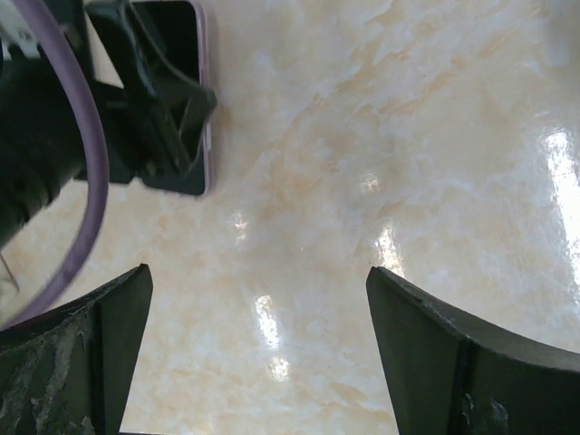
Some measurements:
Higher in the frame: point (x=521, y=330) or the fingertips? The fingertips.
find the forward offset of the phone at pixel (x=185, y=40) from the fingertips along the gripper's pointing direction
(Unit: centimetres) 20.0 centimetres.
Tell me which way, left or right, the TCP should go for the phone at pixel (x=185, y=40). Left.
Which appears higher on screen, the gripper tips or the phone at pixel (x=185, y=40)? The phone at pixel (x=185, y=40).
